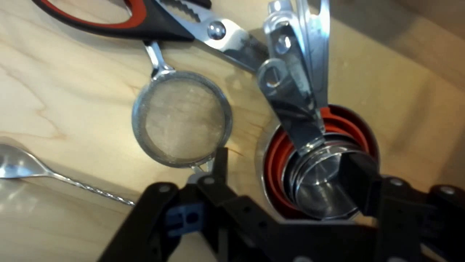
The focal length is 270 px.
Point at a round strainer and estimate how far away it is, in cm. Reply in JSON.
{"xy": [184, 118], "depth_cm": 21.5}
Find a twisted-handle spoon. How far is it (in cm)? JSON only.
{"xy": [15, 161], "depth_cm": 20.1}
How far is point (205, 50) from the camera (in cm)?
20.6
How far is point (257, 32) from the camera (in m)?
0.207
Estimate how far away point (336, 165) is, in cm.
17.5
